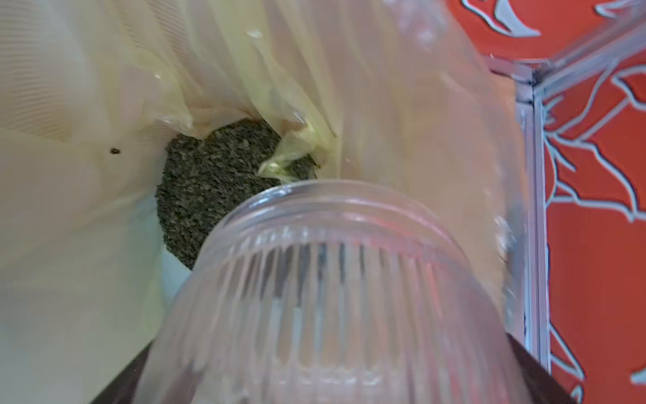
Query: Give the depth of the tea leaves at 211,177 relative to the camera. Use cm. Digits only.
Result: 36.9
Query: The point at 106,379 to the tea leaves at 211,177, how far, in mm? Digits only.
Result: 196
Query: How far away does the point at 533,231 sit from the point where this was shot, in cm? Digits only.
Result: 52.4
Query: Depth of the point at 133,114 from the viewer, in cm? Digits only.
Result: 25.2
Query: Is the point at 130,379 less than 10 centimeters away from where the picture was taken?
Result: Yes
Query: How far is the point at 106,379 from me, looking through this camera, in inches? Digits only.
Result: 8.1
